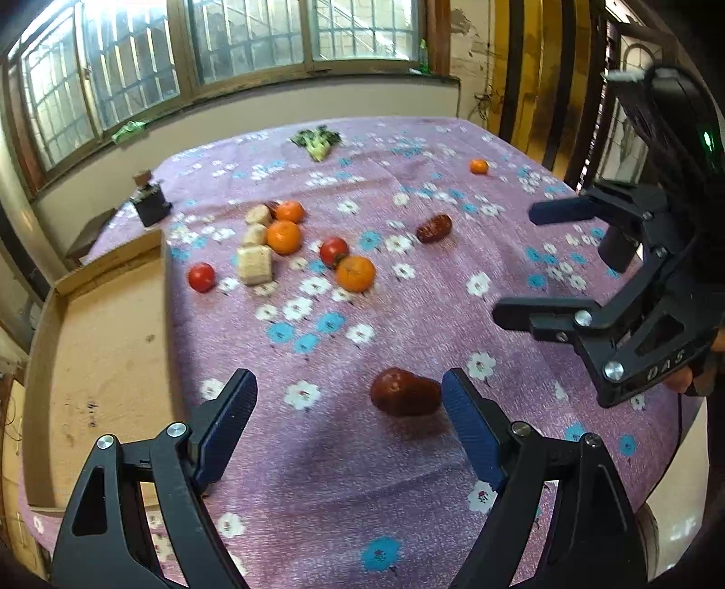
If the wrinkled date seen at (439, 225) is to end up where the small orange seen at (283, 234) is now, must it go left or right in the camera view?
left
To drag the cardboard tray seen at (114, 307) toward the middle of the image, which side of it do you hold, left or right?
right
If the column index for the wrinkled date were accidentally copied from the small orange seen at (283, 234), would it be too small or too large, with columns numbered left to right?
too small
